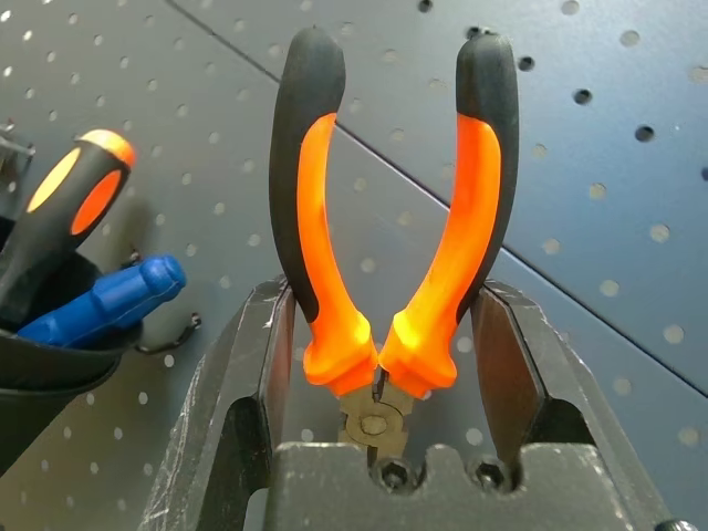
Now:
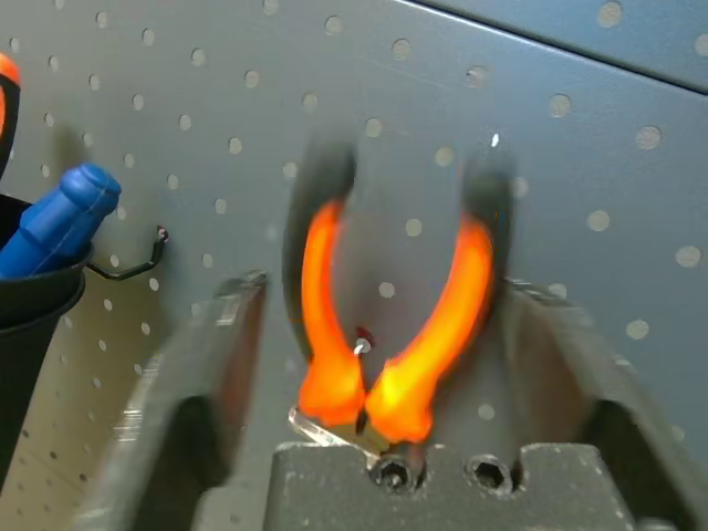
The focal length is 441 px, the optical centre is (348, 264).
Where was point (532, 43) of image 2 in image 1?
[553, 284]
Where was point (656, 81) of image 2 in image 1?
[638, 345]
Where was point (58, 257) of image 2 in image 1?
[112, 327]
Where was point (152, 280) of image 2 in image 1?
[168, 357]
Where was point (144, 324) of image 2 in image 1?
[142, 394]
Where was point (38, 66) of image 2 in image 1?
[140, 148]
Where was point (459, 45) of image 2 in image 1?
[498, 265]
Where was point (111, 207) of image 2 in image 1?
[173, 296]
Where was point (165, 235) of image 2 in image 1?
[198, 321]
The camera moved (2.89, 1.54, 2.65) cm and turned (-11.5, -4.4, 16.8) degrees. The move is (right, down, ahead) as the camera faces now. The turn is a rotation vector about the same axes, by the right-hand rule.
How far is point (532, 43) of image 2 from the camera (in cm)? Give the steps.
Match in image 1: (553, 284)
Lens distortion: small
Corrected for the turn = (553, 284) rotated by (11.5, 4.4, -16.8) degrees = (585, 125)
Shift in y = 125 − 43 = 82 px
Pixels from centre = 125 − 264 = -139 px
Depth = (focal length × move down − pixels from centre × move ahead) ÷ shift = (441 × 1.54 − (-139) × 2.65) ÷ 82 = (679.14 − (-368.35)) ÷ 82 = 1047.49 ÷ 82 = 12.8 cm
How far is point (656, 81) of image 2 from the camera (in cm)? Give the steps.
Match in image 1: (638, 345)
Lens distortion: small
Corrected for the turn = (638, 345) rotated by (11.5, 4.4, -16.8) degrees = (688, 162)
Shift in y = 162 − 81 = 81 px
Pixels from centre = 162 − 264 = -102 px
Depth = (focal length × move down − pixels from centre × move ahead) ÷ shift = (441 × 1.54 − (-102) × 2.65) ÷ 81 = (679.14 − (-270.3)) ÷ 81 = 949.44 ÷ 81 = 11.7 cm
